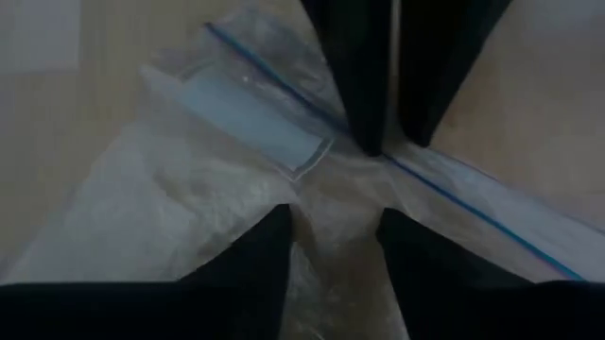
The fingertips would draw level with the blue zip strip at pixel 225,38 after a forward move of 32 mm.
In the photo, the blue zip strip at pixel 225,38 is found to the left of the gripper.
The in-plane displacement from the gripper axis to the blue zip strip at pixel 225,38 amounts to 41 mm to the left and 62 mm up.
